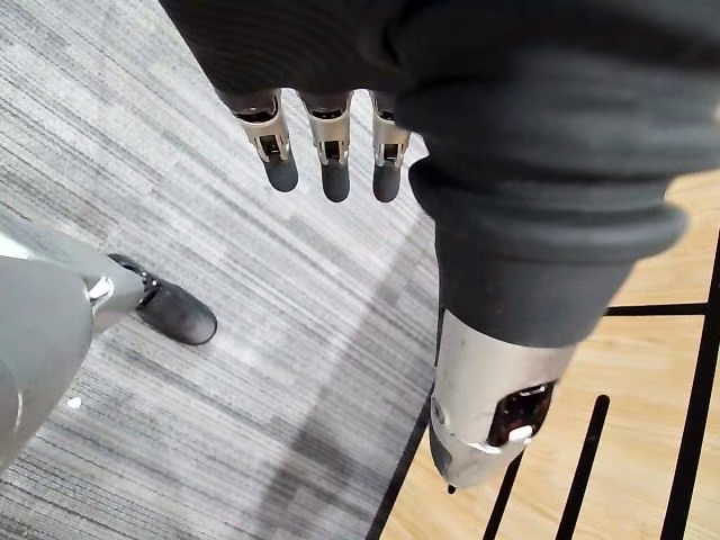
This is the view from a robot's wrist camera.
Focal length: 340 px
### The surface at x=381, y=336 vs the surface at x=227, y=55: is the first one nearer the camera? Answer yes or no.
No

### Find the depth of the surface at x=100, y=38. Roughly is fine.
Around 0.54 m

### Tell me the distance from the viewpoint to the surface at x=54, y=358. Roughly is fine.
Around 0.18 m

### How far is the surface at x=36, y=110 from me, looking through this camera? Roughly is fine.
Around 0.50 m

### Straight-line distance, the surface at x=100, y=38 to the surface at x=65, y=357? Roughly is fine.
Around 0.61 m

### Work out how far the surface at x=456, y=192 is from the camera's viewpoint. Roughly is fine.
Around 0.06 m

### Depth reading at the surface at x=65, y=357? Roughly is fine.
Around 0.19 m

### What is the true 3D distance from the surface at x=227, y=55 to the surface at x=381, y=336? Roughly is fine.
Around 0.65 m

